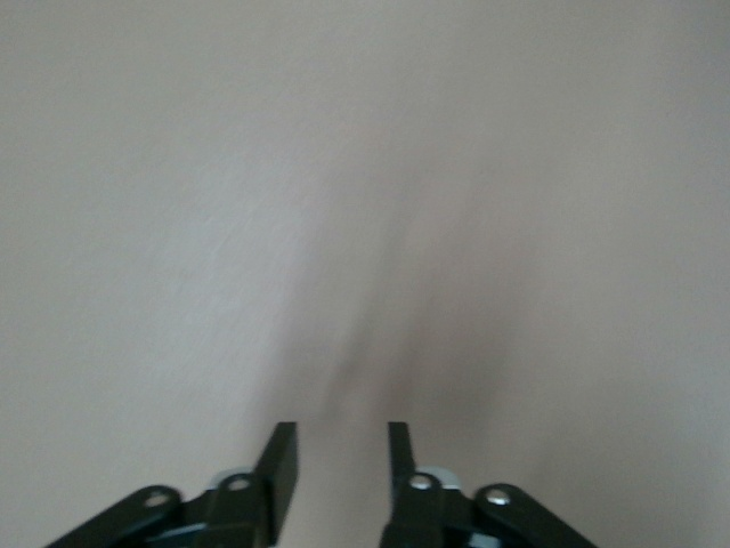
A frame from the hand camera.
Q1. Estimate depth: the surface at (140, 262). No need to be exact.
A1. The camera is 0.23 meters from the surface at (140, 262).

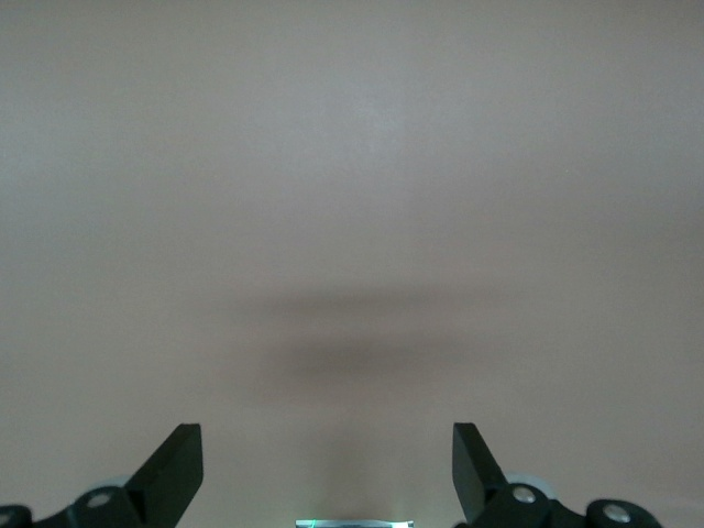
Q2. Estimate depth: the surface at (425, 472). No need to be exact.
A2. The camera is 0.67 meters from the surface at (425, 472).

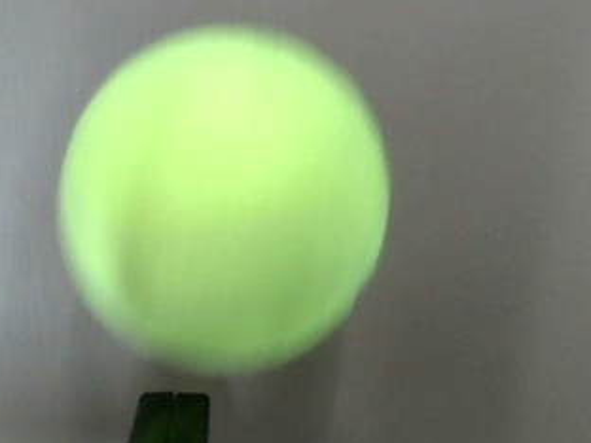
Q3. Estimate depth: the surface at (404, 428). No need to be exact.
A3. The camera is 0.18 meters from the surface at (404, 428).

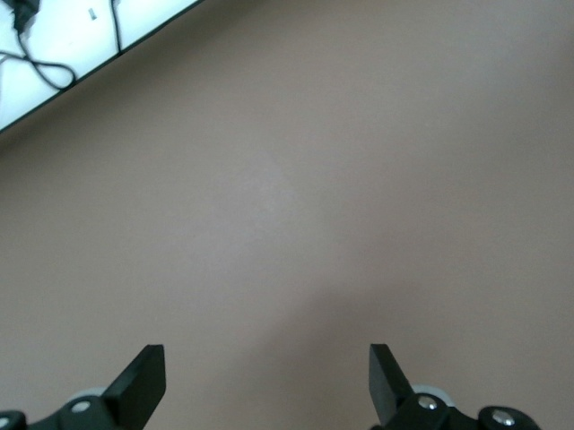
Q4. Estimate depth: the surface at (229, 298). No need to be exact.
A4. The camera is 0.49 meters from the surface at (229, 298).

